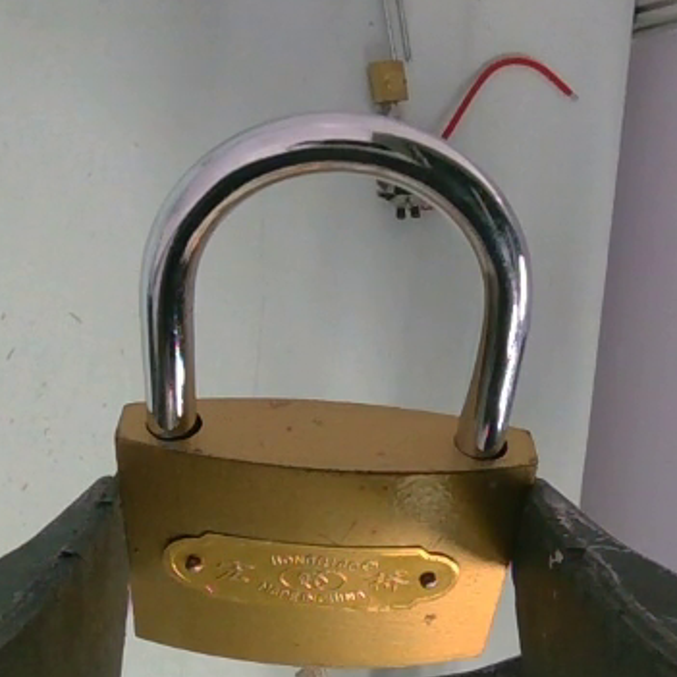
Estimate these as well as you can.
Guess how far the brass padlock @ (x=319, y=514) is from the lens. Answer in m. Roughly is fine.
That's 0.13 metres.
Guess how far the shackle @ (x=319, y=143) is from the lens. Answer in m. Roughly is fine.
That's 0.10 metres.
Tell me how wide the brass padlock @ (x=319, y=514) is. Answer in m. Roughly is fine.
My estimate is 0.06 metres.
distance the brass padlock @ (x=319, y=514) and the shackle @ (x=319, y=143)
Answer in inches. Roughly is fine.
The distance is about 2 inches.
